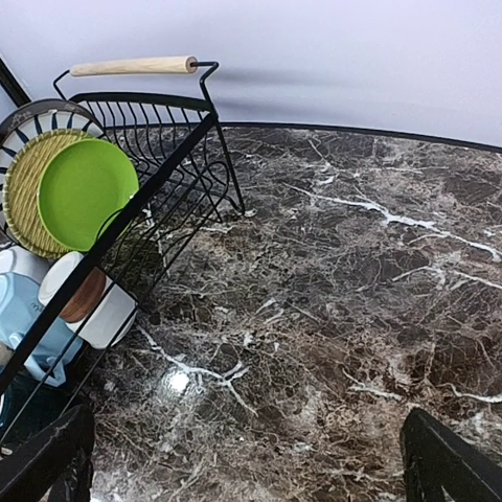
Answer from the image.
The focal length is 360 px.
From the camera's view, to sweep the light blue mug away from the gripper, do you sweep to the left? yes
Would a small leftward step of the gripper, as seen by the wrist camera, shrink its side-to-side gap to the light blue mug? yes
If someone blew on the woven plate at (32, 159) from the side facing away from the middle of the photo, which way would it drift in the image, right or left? right
